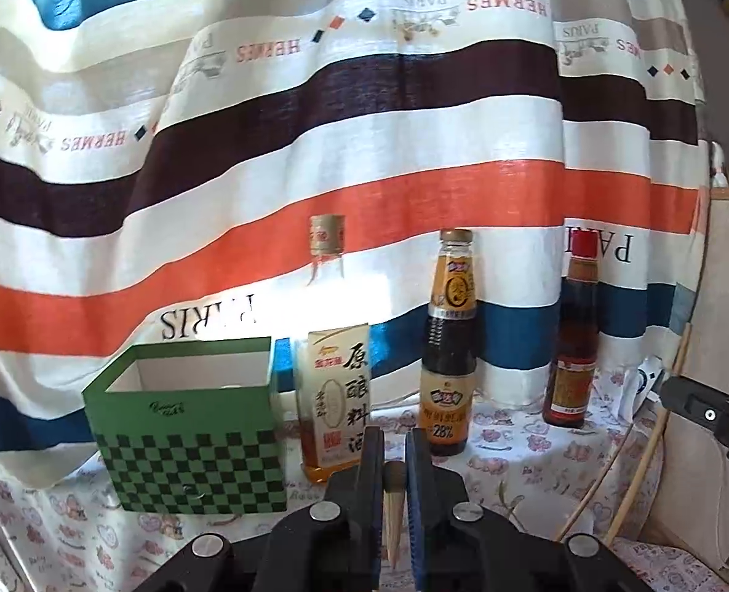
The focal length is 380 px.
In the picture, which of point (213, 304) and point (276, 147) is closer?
point (276, 147)

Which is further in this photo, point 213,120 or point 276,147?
point 276,147

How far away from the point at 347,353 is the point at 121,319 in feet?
0.762

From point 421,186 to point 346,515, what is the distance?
0.342 m

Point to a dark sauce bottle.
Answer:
(450, 361)

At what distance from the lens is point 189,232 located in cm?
32.9

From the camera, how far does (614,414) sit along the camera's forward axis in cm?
43.9

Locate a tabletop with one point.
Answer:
(84,539)

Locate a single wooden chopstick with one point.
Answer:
(392, 514)

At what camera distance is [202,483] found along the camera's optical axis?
0.928ft

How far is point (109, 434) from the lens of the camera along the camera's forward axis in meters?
0.259

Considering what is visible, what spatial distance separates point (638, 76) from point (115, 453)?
0.713 m

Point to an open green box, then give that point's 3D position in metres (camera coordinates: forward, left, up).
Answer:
[189,428], at (0.272, 0.146, -0.104)

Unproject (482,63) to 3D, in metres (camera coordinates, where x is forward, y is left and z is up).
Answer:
(0.307, -0.109, 0.232)

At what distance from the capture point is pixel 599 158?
0.379 meters

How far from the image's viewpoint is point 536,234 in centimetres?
32.3

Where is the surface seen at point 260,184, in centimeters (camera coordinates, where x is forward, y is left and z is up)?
(36.3, 10.6, 11.5)

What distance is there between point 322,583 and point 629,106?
0.515 meters

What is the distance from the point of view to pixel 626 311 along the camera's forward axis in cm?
39.0

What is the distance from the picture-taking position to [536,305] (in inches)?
13.32

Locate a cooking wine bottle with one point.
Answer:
(333,385)

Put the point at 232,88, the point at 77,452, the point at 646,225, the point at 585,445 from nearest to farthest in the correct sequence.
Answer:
the point at 232,88
the point at 77,452
the point at 646,225
the point at 585,445

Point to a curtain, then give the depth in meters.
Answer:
[330, 133], 0.331 meters
